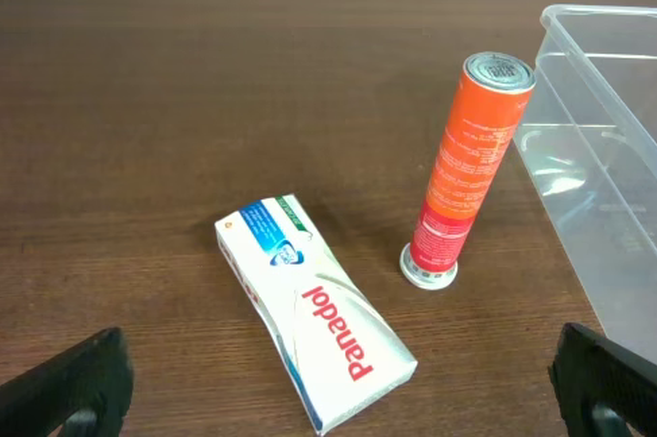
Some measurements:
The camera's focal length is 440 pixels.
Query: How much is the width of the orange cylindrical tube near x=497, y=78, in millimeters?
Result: roughly 26 millimeters
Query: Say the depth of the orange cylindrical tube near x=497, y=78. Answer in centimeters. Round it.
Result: Depth: 16 centimeters.
